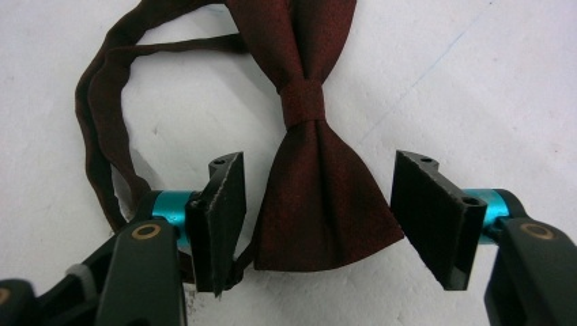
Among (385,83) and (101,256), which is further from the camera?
(385,83)

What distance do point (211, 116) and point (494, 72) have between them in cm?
12.6

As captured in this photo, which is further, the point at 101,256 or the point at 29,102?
the point at 29,102

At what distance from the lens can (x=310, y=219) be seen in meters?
0.104

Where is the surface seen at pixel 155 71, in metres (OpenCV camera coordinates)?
(-0.058, -0.040, 0.130)

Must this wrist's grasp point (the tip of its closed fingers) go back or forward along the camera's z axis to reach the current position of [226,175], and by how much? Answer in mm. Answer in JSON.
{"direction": "back", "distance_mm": 34}

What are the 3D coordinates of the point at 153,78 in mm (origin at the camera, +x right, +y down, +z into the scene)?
(-59, -37, 129)

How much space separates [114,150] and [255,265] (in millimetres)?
74

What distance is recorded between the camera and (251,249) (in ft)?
0.371

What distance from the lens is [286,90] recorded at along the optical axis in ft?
0.344

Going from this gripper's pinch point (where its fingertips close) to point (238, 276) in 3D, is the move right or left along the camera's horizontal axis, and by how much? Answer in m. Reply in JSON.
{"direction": "left", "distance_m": 0.028}

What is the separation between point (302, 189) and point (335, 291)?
0.046 m

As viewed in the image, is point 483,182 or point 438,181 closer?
point 438,181

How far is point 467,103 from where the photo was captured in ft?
0.420

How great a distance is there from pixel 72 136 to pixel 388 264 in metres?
0.142

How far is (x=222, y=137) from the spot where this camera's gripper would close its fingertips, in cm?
4.2

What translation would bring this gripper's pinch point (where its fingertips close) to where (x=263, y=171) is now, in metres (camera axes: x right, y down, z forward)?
(-0.019, -0.003, 0.011)

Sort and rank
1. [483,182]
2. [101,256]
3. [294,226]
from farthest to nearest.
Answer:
[483,182] → [294,226] → [101,256]

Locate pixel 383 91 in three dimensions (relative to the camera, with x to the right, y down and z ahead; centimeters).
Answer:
(4.1, -3.1, 12.9)

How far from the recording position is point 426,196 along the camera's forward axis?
0.260 feet

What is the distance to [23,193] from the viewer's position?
122 millimetres

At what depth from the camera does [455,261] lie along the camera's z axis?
0.069 m

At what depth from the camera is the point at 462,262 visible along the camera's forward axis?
6.9 cm

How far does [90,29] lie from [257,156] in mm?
97

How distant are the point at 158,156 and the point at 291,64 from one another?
6.7cm

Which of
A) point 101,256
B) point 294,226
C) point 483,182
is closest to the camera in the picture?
point 101,256

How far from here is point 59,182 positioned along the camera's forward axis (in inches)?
4.81
